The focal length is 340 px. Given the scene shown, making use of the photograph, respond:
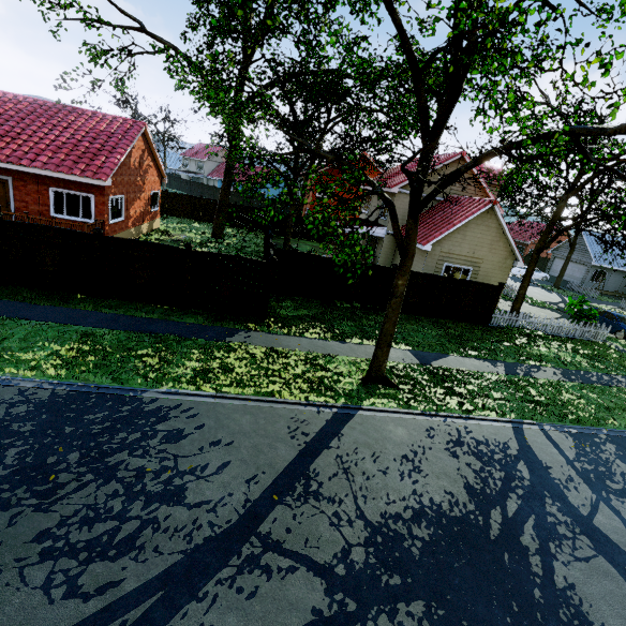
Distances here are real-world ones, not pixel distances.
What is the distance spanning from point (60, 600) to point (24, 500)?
1.90 metres

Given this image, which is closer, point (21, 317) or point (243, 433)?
point (243, 433)

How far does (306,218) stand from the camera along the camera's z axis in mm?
5883

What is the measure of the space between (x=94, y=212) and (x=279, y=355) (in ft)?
43.7

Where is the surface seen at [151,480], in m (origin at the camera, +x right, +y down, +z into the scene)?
(-2.95, 3.07, 6.34)

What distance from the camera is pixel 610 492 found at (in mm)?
8497

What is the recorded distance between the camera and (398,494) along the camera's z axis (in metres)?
7.16

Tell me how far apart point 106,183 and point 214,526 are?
16751 millimetres

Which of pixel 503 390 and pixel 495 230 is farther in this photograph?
pixel 495 230

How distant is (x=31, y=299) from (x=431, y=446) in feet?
44.5

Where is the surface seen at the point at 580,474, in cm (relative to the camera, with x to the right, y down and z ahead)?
(688, 414, 894)

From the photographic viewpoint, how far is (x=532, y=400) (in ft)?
39.9

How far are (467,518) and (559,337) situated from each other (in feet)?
55.7

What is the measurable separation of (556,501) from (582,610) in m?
2.52

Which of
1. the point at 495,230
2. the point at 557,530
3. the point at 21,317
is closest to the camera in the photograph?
the point at 557,530

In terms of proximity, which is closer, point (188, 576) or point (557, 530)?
point (188, 576)

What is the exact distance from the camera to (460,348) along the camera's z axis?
15.1 m

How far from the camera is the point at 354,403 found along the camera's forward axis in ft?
32.4

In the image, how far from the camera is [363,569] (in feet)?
18.4

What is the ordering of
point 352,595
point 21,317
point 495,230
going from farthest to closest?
point 495,230
point 21,317
point 352,595

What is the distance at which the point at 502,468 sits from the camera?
28.0 ft

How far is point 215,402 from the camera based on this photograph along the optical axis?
8.82 metres

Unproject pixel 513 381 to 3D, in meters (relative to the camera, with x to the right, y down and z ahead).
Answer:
(7.69, 2.60, 13.20)
